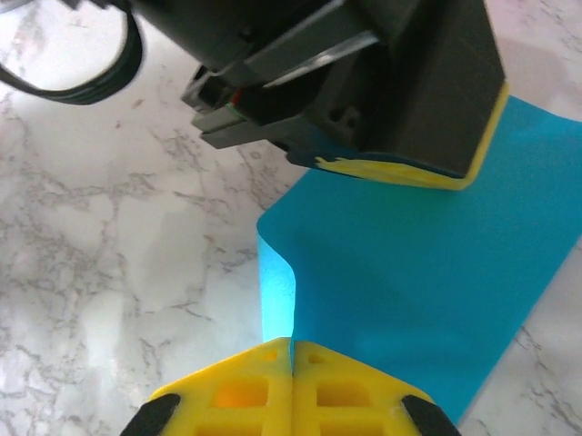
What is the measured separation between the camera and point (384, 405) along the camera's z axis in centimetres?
6.1

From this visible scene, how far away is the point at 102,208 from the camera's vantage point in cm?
17.0

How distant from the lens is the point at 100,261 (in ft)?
0.522

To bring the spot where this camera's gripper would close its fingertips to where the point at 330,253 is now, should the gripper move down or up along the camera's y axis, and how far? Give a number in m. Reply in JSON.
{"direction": "up", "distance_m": 0.023}

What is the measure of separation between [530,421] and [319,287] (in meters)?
0.079

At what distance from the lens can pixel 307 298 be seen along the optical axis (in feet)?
0.452

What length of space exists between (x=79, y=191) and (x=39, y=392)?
91mm

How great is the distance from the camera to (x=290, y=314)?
13.5cm

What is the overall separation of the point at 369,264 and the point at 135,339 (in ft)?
0.321

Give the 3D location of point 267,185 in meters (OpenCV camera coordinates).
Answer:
(-0.010, -0.016, 0.160)

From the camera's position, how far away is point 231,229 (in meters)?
0.154

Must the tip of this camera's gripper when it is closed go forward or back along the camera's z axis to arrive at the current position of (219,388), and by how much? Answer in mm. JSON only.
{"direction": "back", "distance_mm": 24}

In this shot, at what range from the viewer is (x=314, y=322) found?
0.439 ft

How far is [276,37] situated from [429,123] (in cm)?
4.8

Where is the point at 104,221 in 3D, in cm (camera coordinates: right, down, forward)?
(-8.8, 0.0, 16.7)

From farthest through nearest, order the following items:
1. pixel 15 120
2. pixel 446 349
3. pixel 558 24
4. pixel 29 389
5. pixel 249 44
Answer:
pixel 15 120
pixel 558 24
pixel 29 389
pixel 446 349
pixel 249 44

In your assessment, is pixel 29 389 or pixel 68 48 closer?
pixel 29 389

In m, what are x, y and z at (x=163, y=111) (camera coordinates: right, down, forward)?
(-0.067, -0.058, 0.188)

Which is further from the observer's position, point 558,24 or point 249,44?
point 558,24

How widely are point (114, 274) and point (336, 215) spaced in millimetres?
100

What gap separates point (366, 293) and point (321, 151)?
63 millimetres

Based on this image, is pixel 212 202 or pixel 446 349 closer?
pixel 446 349

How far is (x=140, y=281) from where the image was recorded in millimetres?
152

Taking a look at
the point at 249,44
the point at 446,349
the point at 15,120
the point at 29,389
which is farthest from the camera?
the point at 15,120

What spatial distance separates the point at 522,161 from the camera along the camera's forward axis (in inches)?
5.61

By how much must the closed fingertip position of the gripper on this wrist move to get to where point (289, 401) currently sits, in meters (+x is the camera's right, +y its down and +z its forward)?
(-0.001, -0.005, -0.031)

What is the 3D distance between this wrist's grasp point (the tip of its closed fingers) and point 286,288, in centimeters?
4.7
